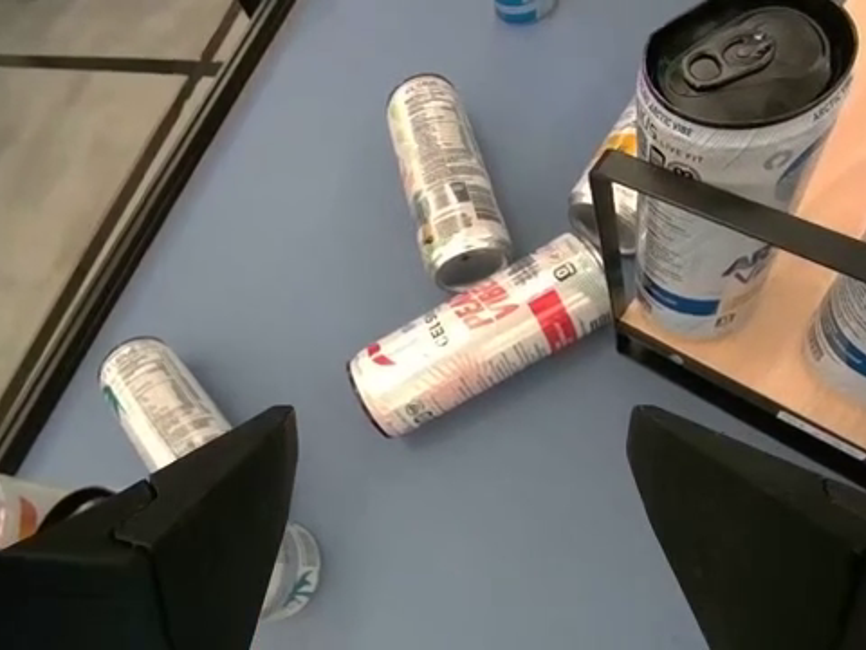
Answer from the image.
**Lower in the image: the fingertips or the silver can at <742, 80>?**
the fingertips

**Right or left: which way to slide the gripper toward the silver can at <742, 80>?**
right

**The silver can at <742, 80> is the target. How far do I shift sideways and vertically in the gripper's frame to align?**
8.2 centimeters to the right, 6.5 centimeters up

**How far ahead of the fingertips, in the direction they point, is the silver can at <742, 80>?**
approx. 7.8 centimeters

